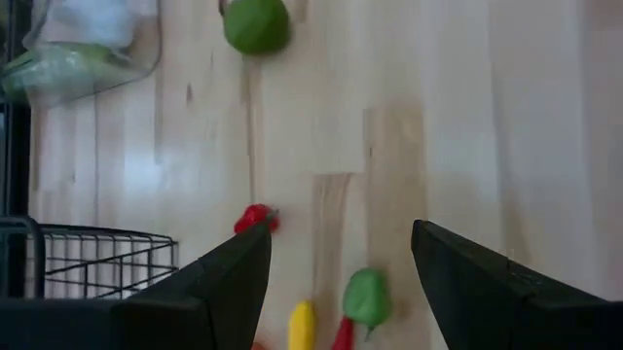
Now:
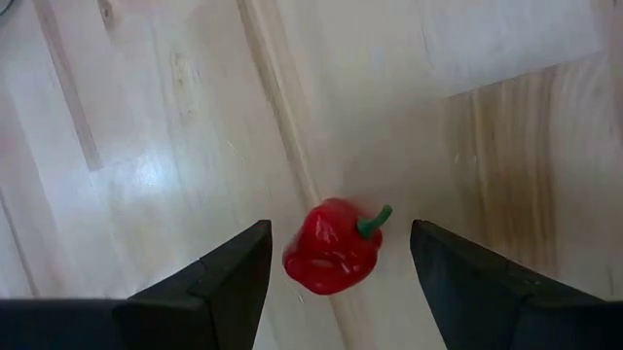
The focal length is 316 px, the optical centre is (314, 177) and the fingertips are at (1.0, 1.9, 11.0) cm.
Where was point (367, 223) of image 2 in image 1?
[270, 214]
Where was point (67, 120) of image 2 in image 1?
[151, 135]
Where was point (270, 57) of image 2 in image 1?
[255, 136]
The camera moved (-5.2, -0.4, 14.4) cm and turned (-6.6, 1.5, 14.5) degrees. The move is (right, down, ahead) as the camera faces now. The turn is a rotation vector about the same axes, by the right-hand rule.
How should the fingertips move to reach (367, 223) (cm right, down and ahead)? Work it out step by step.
Same point in image 1: (270, 214)
Lens distortion: small
With the camera's turn undone = (270, 214) rotated by (6.6, -1.5, -14.5) degrees = (268, 189)
Disparity in x = 268 − 367 = -99 px
Pixels from centre = 268 − 314 = -46 px
Depth = (focal length × move right − pixels from centre × move ahead) / disparity = (316 × (-5.2) − (-46) × 14.4) / (-99) = (-1643.2 − (-662.4)) / (-99) = -980.8 / (-99) = 9.9 cm
Right of the camera = (x − centre x) × depth / focal length = (367 − 314) × 9.9 / 316 = 1.7 cm
Down from the camera = (y − centre y) × depth / focal length = (223 − 177) × 9.9 / 316 = 1.4 cm
Offset = (right, down, depth) − fingertips = (1.7, 1.4, 9.9) − (1.0, 1.9, 11.0) = (0.7, -0.5, -1.1) cm
Is that point where the fingertips would close? yes
